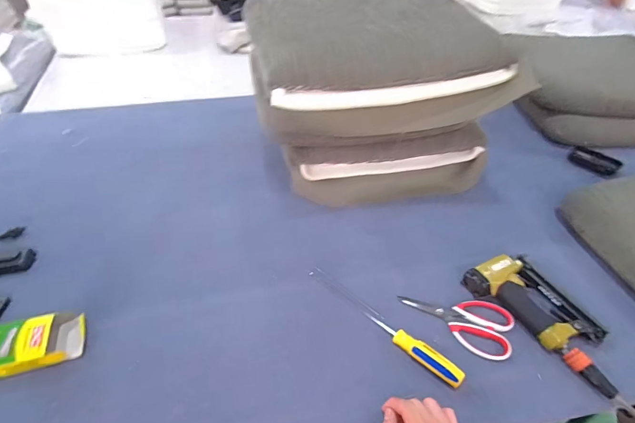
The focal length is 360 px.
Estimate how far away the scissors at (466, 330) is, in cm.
59.5
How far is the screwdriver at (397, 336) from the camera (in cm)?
58.4
